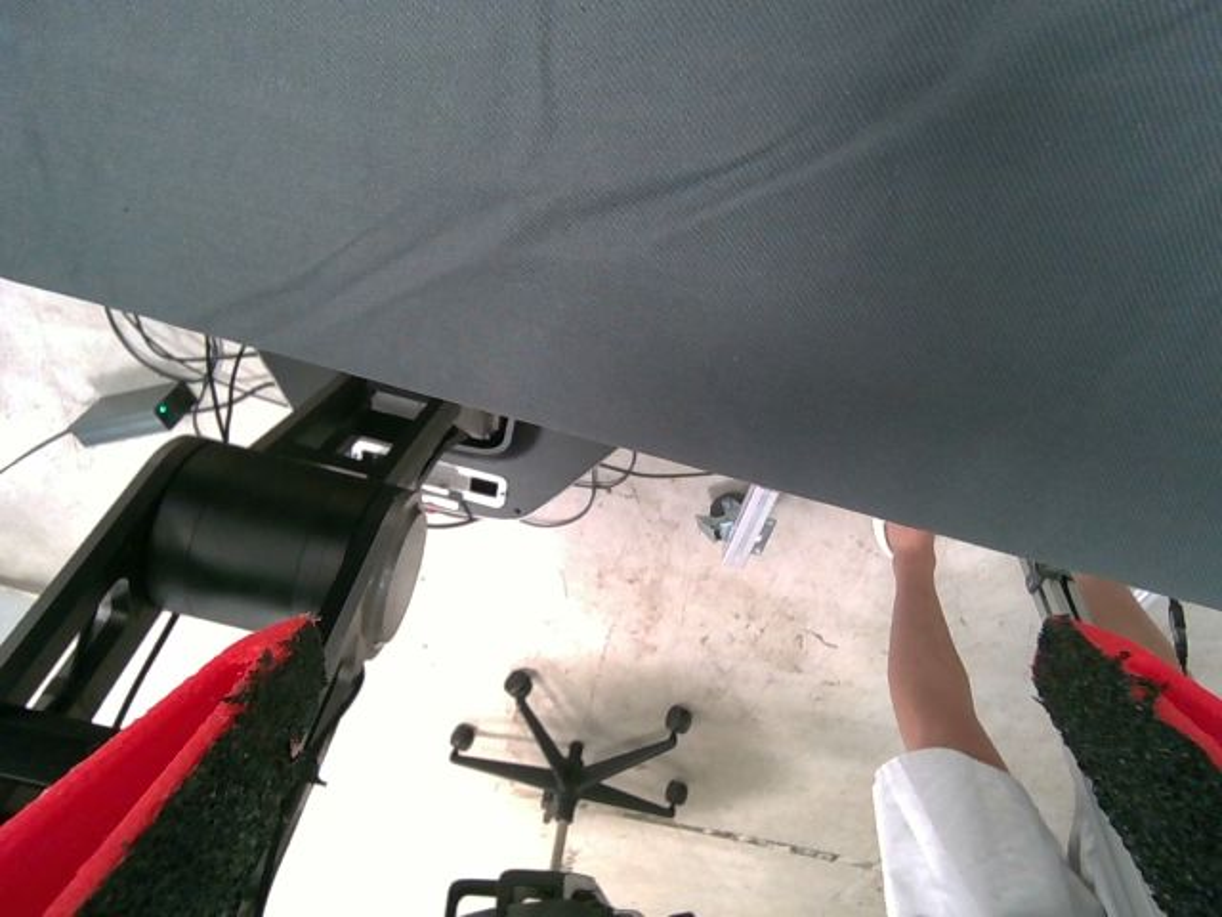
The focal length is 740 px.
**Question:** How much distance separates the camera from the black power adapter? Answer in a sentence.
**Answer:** It's roughly 1385 millimeters from the lens.

